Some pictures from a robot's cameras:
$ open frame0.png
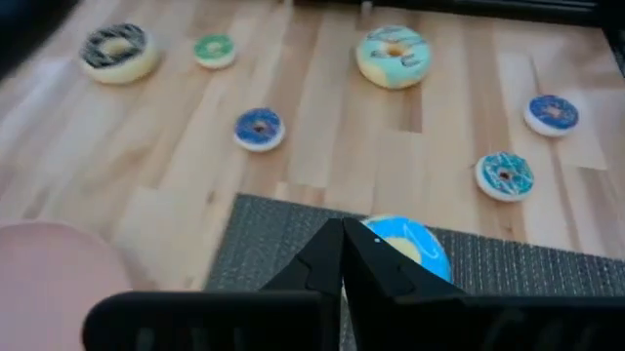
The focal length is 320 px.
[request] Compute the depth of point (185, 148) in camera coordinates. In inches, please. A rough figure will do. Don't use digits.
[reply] Twelve inches
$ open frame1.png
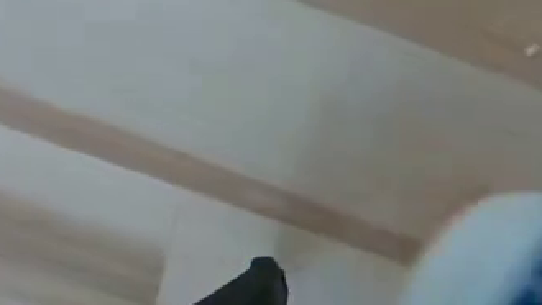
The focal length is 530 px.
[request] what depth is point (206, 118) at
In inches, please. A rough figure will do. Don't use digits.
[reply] Four inches
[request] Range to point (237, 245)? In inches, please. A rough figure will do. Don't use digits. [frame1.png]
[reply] Five inches
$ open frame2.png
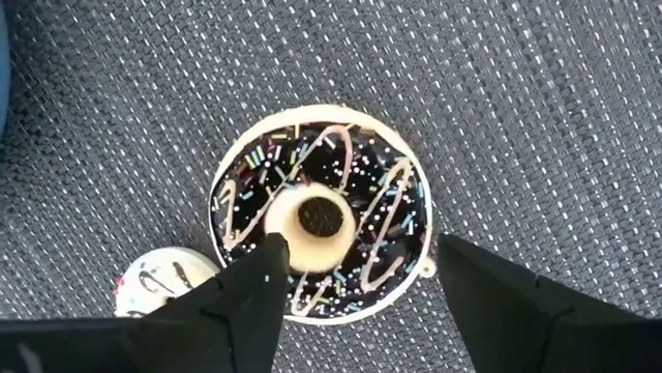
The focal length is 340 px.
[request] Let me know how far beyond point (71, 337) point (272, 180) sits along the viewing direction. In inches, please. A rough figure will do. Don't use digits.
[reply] Three inches
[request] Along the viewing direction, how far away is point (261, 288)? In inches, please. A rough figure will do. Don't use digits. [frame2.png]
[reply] Three inches
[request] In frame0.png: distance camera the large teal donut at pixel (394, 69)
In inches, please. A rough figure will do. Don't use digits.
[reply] Thirteen inches
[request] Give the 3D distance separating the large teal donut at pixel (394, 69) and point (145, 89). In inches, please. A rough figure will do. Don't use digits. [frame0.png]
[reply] Eleven inches
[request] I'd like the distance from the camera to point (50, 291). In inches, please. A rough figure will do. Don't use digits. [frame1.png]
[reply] Five inches
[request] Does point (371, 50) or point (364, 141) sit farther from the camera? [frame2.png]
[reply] Point (371, 50)
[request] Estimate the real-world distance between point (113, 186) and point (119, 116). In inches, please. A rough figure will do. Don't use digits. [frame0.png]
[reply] Three inches
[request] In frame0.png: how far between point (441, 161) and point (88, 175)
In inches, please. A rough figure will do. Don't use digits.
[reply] Thirteen inches
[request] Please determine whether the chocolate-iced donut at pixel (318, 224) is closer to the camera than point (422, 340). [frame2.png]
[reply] Yep
